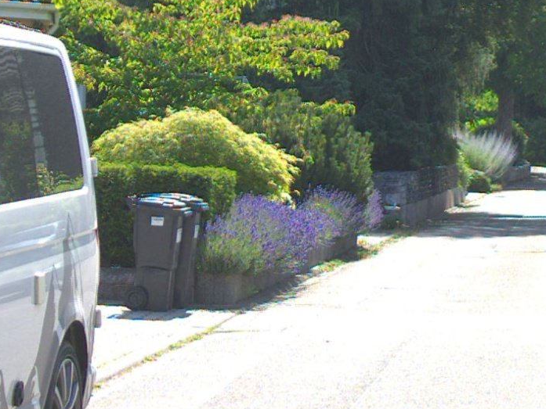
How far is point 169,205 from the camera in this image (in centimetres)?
2225

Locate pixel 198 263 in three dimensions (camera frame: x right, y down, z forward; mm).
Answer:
(-627, 491, 22507)

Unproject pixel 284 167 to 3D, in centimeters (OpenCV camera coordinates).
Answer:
(12, -38, 2811)

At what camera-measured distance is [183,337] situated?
19.1 metres

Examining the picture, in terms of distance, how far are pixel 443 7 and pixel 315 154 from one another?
1572 centimetres

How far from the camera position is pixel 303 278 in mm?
26787

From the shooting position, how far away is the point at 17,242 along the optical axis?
9.42m

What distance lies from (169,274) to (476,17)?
31.6m

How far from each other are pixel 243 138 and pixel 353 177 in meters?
5.31

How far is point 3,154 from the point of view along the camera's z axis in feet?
31.2

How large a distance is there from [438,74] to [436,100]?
56cm

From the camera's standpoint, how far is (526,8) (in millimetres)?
53754

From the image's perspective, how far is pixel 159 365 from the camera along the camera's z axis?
17.2 meters

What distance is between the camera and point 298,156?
28365 millimetres

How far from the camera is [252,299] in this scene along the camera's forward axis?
76.9 feet

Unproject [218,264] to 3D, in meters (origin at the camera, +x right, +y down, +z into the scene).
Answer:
(-0.48, 0.52, 23.39)
